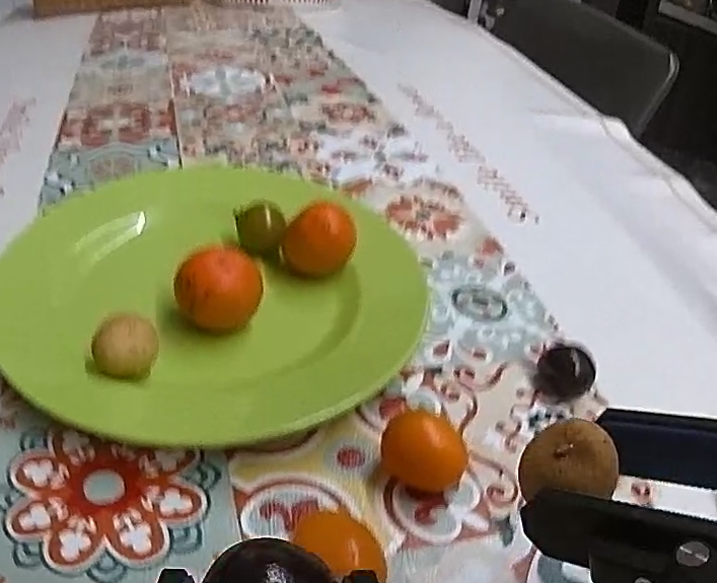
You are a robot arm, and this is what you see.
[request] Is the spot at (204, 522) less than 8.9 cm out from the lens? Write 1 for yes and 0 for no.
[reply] 0
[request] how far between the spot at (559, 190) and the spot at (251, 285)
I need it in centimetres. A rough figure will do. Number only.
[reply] 31
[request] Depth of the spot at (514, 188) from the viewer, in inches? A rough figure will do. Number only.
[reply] 19
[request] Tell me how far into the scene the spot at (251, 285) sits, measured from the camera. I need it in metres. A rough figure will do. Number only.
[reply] 0.28
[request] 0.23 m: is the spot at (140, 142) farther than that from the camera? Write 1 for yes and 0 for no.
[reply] 1
